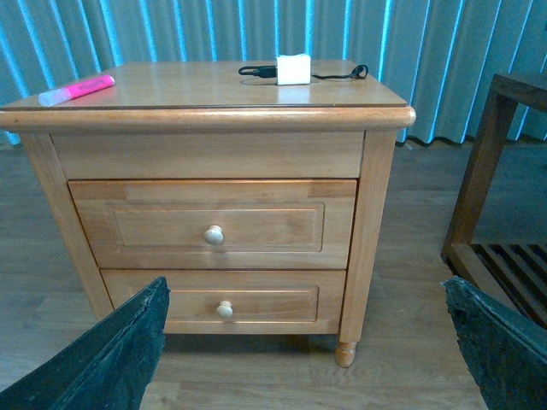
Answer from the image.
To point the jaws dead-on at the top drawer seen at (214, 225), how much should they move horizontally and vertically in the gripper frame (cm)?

You'd move 9 cm to the left and 18 cm down.

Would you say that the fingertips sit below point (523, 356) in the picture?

No.

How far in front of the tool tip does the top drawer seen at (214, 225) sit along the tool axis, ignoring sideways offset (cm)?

Looks like 31 cm.

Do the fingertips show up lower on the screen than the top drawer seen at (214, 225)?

Yes.

